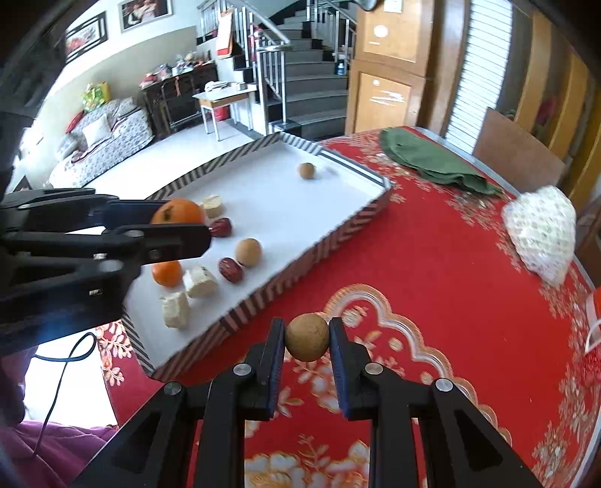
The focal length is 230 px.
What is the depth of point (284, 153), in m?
0.352
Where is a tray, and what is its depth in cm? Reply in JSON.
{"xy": [299, 221], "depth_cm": 26.7}
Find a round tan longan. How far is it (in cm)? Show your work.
Pixel: (307, 332)
Endpoints: (307, 313), (307, 362)
Size in pixels = 362 − 313 = 49 px
Real size ≈ 2.5 cm
Depth = focal length × real size ÷ size in pixels = 230 × 2.5 ÷ 49 = 11.7 cm
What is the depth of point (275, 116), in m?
1.832
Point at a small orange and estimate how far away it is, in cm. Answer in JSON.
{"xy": [178, 210], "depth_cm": 11.2}
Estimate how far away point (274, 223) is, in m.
0.265
